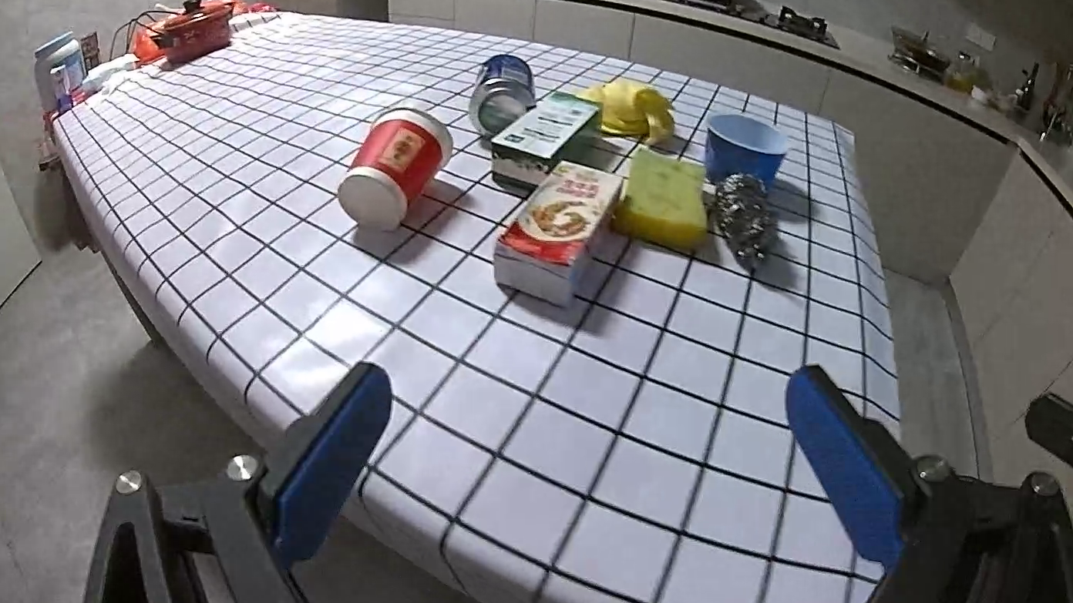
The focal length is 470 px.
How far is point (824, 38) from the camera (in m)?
1.541
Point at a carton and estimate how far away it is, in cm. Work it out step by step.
Position in the image: (558, 230)
Edge pixels: (516, 214), (594, 247)
Apparent size = √((594 − 516)² + (247 − 214)²) = 85 px
True size ≈ 5.4 cm
Distance = focal length × true size / apparent size = 470 × 5.4 / 85 = 29.9 cm
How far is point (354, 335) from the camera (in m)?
0.241
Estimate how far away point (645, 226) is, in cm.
33.2
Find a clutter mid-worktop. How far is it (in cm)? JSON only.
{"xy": [522, 440], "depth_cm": 20.6}
